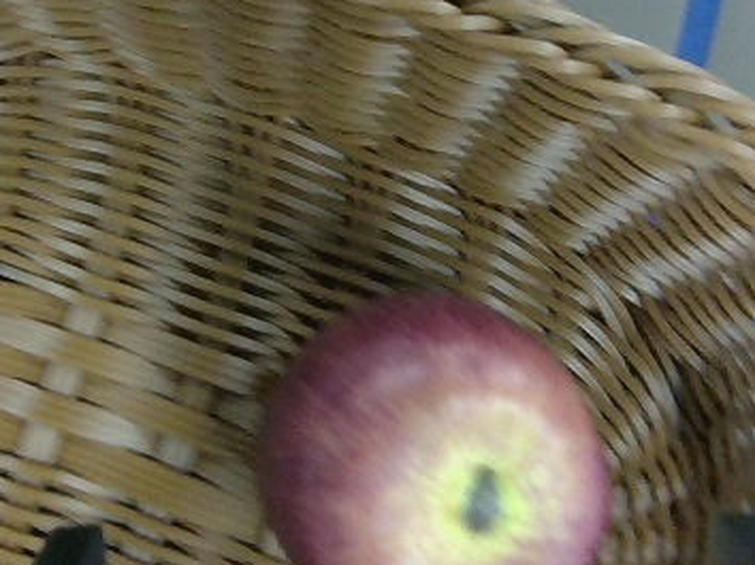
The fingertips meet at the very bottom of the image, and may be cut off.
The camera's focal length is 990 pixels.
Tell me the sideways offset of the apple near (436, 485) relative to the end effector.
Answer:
right: 10 mm
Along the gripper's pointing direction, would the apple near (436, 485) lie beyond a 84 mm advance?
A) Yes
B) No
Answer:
B
